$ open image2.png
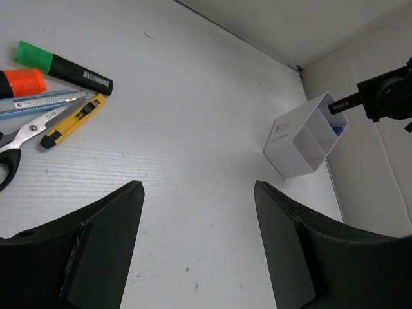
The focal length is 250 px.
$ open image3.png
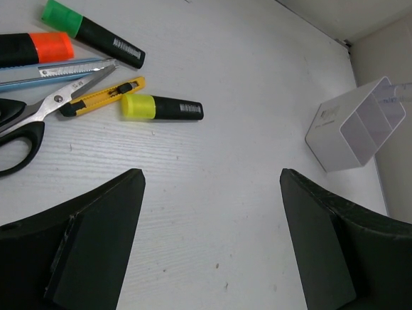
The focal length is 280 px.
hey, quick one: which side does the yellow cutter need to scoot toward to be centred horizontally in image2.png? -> Right.
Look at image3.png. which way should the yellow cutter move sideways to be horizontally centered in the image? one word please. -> Right.
